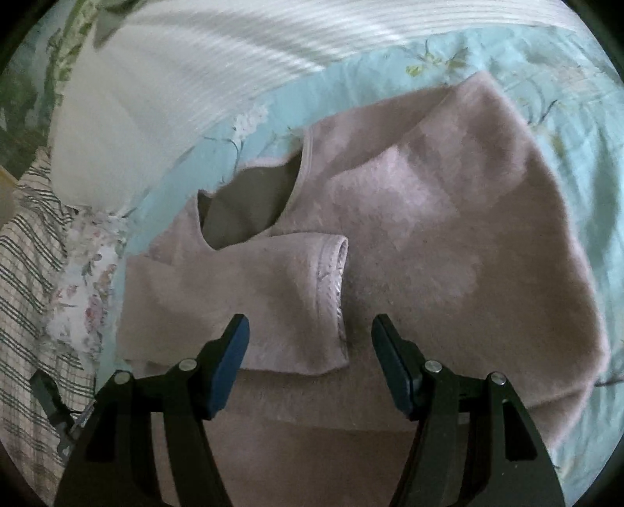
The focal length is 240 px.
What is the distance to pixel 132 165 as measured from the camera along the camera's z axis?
14.11 inches

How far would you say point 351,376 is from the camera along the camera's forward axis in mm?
108

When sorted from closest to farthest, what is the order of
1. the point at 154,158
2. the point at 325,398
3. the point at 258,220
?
the point at 325,398, the point at 258,220, the point at 154,158

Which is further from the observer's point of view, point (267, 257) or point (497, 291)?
point (267, 257)

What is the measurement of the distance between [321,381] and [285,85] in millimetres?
344

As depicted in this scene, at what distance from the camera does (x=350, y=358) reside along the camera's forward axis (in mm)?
112

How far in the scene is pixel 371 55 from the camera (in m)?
0.212

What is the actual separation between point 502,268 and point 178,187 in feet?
1.377

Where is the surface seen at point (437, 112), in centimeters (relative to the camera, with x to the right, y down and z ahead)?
(8.3, -9.4, 11.8)

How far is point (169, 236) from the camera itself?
10.72 inches

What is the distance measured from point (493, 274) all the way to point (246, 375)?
0.152 metres

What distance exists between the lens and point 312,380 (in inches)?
4.62

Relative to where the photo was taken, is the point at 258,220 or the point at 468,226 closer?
the point at 468,226

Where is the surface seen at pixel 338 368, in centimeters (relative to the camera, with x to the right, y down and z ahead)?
(1.5, 5.7, 11.2)

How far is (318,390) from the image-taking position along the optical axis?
0.113 m

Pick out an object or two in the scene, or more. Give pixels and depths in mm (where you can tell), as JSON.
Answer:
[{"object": "fuzzy pale pink sweater", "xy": [448, 233], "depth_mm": 103}, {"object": "white ribbed cloth", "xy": [155, 97], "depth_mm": 250}, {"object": "cuff", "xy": [335, 284], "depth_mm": 123}, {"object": "light blue floral bedsheet", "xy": [564, 137]}, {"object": "plaid fabric", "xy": [28, 273]}]

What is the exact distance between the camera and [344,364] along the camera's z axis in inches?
4.37
